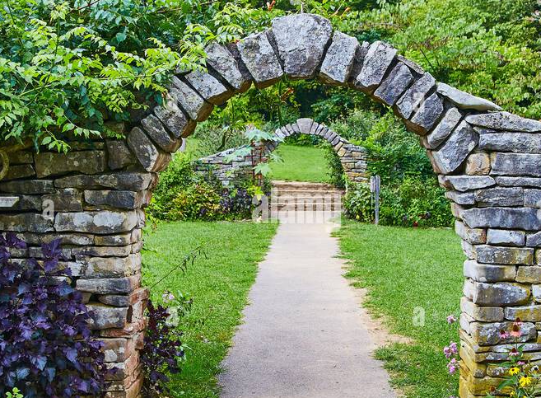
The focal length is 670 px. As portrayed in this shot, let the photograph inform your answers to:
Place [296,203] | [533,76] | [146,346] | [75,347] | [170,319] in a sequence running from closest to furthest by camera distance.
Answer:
[75,347] → [146,346] → [170,319] → [533,76] → [296,203]

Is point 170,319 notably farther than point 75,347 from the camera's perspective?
Yes

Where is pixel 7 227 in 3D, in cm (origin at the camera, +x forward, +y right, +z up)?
(543, -209, -23)

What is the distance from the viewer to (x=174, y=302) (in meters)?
6.69

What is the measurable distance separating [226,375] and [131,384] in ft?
4.68

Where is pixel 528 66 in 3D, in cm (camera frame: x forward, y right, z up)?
(1692, 648, 331)

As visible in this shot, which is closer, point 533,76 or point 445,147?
point 445,147

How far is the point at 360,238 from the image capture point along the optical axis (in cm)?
1514

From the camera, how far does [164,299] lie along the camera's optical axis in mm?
6681

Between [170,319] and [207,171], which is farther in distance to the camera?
[207,171]

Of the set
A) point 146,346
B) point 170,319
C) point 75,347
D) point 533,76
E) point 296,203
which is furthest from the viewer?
point 296,203

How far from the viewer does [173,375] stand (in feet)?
21.9

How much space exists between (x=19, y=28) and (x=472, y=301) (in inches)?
157

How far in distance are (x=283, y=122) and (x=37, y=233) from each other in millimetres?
11647

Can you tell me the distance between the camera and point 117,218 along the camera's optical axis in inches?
211

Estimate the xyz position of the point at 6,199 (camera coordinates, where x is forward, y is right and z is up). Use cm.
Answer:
(532, -205, -1)

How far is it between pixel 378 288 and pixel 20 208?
6448mm

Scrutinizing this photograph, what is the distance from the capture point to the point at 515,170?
513 cm

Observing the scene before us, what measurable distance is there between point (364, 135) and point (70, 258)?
15908 mm

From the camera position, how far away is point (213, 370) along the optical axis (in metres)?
6.89

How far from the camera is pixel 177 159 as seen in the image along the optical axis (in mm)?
14400

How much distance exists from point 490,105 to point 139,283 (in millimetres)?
3267

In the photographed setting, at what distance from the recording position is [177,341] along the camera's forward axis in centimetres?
621
